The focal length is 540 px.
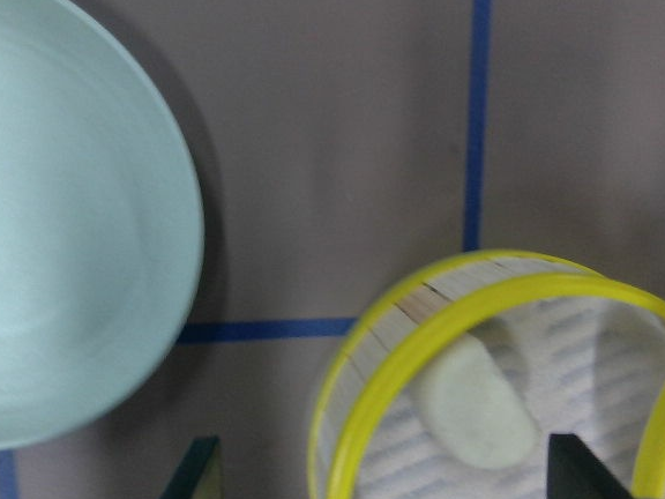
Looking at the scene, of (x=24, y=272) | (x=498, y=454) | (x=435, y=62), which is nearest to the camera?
(x=498, y=454)

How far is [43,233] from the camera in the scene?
0.807 feet

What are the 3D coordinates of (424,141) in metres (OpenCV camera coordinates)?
(0.047, -0.055, 0.272)

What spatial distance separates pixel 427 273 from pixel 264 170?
0.097 m

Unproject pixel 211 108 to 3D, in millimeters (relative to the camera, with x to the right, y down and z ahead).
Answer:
(-56, -66, 252)

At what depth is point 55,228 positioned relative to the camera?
247 mm

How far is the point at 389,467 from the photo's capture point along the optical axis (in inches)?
9.49

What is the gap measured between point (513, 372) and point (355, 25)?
18.2cm

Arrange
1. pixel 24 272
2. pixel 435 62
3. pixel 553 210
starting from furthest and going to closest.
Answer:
1. pixel 553 210
2. pixel 435 62
3. pixel 24 272

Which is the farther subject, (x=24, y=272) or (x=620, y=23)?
(x=620, y=23)

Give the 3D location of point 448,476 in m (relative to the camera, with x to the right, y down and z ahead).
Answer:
(0.053, 0.104, 0.243)

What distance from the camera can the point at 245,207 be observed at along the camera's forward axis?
26.2cm

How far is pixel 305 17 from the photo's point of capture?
0.253 metres

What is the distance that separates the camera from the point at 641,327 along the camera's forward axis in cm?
25.3

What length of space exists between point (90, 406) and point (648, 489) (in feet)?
0.852

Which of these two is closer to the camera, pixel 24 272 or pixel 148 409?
pixel 24 272

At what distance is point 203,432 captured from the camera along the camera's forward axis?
277 mm

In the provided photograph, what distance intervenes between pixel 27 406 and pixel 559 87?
306 millimetres

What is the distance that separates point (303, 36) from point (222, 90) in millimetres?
46

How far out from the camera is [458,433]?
0.731 ft

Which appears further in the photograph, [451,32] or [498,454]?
[451,32]

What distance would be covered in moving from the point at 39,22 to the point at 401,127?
0.165m

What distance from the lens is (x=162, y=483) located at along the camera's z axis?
0.277 m
